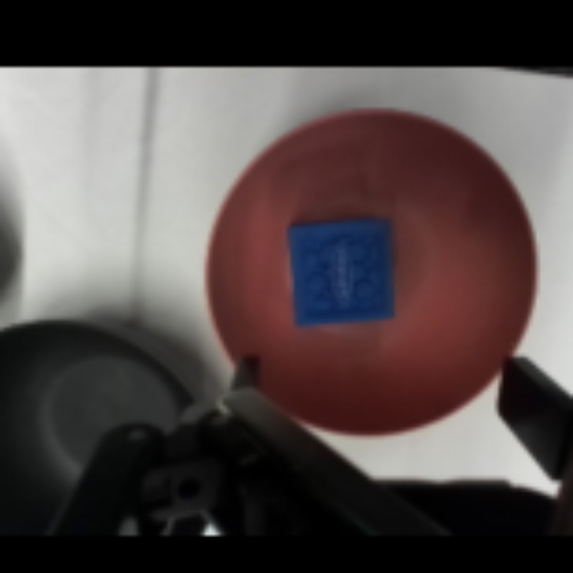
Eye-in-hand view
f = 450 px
How much distance separates the camera from the pink bowl at column 470, row 202? Tell me briefly.

That's 255 millimeters.

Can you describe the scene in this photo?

A reddish bowl with a square blue block inside it sits on a pale surface, seen from above. A dark, round bowl-like item is at the lower left, and part of another dark object shows at the left edge. Black gripper parts reach in from the bottom and right.

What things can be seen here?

Red bowl, blue block, dark bowl, black gripper parts, pale surface

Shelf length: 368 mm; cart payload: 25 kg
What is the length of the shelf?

368 mm

Guess how far pixel column 448, row 187 is from the lens. Tell me briefly.

I'd estimate 261 millimeters.

Give me the depth of pixel column 306, row 169. Tell me briefly.

About 267 millimeters.

